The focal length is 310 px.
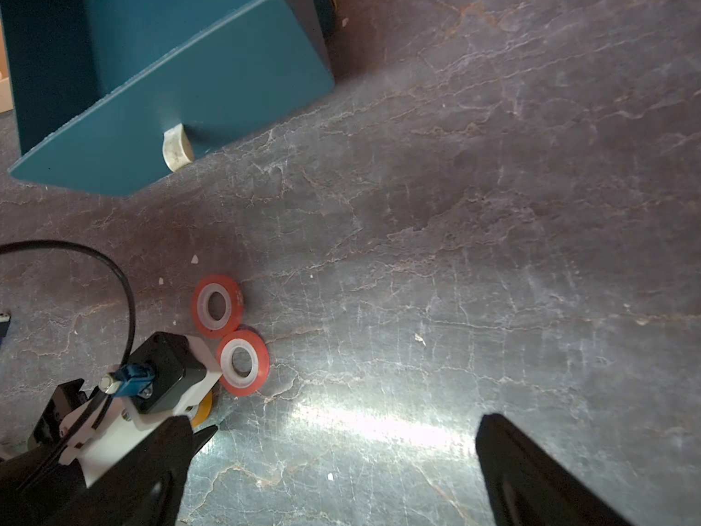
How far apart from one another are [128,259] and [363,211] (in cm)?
26.7

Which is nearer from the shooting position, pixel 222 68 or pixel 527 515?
pixel 527 515

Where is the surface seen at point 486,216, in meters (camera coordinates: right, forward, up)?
(0.093, 0.222, 0.030)

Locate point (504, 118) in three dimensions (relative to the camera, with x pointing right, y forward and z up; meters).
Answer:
(0.106, 0.221, 0.093)

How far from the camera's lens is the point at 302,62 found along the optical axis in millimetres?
150

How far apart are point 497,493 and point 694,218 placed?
0.674ft

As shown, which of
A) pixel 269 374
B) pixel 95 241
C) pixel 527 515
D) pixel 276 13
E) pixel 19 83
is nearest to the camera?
pixel 527 515

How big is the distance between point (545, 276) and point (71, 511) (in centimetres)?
24.0

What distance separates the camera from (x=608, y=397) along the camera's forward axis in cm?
19.9

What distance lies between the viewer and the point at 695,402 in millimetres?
188

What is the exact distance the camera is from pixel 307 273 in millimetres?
260

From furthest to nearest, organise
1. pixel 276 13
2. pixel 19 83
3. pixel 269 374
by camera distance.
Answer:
1. pixel 269 374
2. pixel 19 83
3. pixel 276 13

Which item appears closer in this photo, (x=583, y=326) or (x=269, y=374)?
(x=583, y=326)

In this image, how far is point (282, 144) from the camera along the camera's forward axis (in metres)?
0.27

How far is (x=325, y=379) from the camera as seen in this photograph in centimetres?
25.2

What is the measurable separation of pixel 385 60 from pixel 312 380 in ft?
0.81

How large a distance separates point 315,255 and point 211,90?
0.14m

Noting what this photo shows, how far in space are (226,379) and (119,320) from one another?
6.17 inches

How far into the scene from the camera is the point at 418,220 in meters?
0.23

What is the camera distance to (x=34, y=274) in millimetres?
371

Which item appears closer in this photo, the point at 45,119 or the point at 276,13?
the point at 276,13

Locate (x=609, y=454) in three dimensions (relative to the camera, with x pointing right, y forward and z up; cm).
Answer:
(15.4, 19.8, -10.7)

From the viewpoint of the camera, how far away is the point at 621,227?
200mm
